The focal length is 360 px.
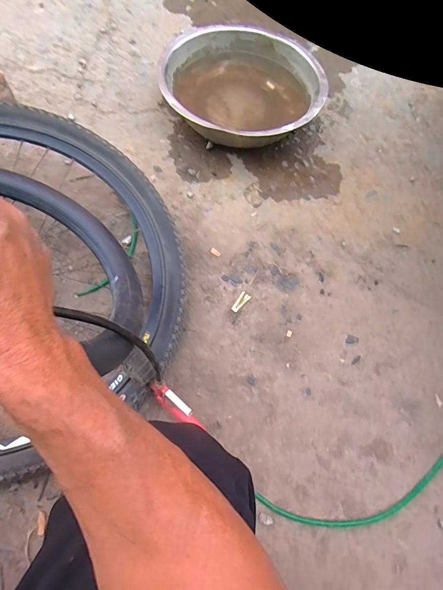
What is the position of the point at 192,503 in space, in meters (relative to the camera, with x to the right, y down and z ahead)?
(-0.016, 0.116, 0.197)

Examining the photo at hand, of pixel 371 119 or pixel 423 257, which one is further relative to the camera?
pixel 371 119

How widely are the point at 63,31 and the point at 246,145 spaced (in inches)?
28.60

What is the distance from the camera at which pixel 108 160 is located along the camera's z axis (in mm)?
678

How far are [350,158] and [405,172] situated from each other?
13.8 centimetres

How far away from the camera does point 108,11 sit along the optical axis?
1086 millimetres

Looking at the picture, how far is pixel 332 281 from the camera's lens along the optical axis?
2.440ft

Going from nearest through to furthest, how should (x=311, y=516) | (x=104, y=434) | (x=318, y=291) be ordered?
(x=104, y=434) < (x=311, y=516) < (x=318, y=291)

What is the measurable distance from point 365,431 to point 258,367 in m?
0.218

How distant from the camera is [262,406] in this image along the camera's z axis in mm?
640

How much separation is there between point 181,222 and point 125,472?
647mm

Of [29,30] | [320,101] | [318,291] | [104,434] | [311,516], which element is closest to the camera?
[104,434]

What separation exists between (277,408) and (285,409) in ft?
0.049

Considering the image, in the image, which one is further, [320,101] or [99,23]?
[99,23]

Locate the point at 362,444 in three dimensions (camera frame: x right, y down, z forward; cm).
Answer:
(24.7, 26.3, 62.4)

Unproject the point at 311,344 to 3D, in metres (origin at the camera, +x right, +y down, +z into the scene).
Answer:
(0.173, 0.095, 0.687)

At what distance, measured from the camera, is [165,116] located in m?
0.907

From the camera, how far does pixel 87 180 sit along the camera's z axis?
2.693 ft

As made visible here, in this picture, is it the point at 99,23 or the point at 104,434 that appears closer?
the point at 104,434

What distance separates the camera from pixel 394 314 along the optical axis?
28.44 inches

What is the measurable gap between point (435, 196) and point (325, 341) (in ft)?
1.585

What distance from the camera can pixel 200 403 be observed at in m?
0.637

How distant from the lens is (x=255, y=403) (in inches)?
25.22
